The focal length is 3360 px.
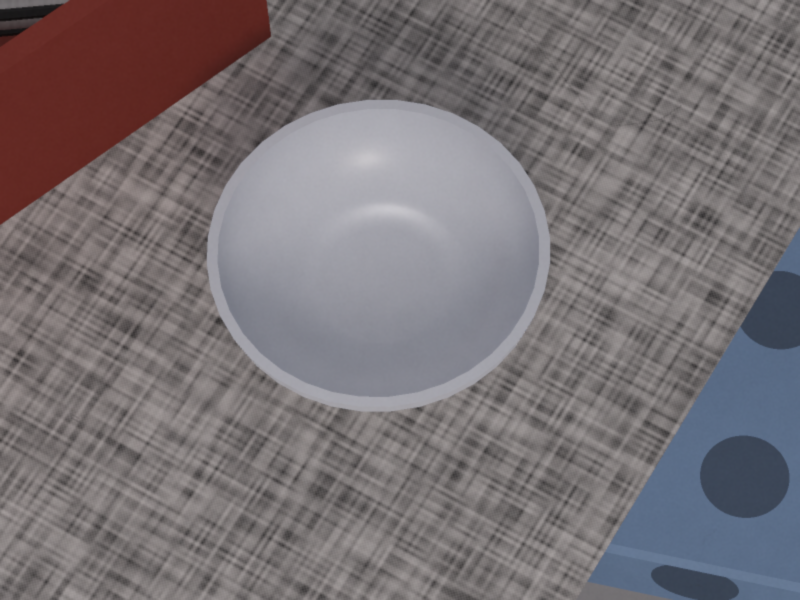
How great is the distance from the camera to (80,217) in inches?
38.69

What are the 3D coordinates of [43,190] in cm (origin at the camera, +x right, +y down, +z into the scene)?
(-10.4, -3.2, 98.4)

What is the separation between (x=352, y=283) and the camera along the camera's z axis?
96.6 cm

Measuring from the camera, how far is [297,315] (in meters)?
0.962

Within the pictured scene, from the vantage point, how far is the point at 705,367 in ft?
3.135

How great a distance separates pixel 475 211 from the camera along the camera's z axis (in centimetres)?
97.0

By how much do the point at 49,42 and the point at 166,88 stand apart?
0.071m

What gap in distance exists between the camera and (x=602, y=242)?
3.195 feet

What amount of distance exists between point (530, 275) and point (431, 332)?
1.32 inches

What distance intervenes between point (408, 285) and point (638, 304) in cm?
6.6

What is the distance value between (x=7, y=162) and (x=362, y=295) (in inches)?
4.26

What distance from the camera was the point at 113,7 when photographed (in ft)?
3.058

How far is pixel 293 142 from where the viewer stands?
0.966 m

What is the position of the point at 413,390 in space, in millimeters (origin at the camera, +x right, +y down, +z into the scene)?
(4, 25, 943)

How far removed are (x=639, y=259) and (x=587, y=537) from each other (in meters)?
0.088

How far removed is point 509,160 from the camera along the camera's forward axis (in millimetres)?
956

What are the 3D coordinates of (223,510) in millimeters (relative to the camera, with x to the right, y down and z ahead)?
(-49, 59, 941)

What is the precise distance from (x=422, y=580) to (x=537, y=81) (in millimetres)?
161
